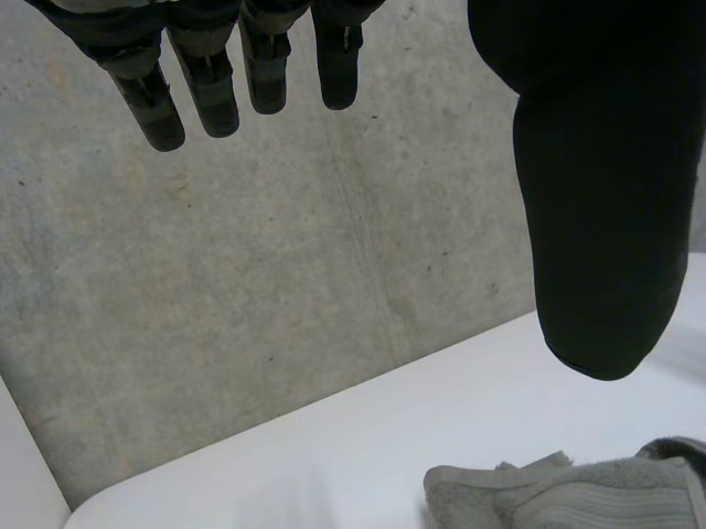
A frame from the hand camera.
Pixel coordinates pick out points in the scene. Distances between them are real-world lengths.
* **line length point [236, 449] to point [106, 218]:** 403 millimetres
* **d(point [247, 419], point [532, 435]):** 442 millimetres
* **nearer item, point [106, 218] vs point [333, 352]:** point [106, 218]
* **distance camera to point [384, 56]:** 701 millimetres
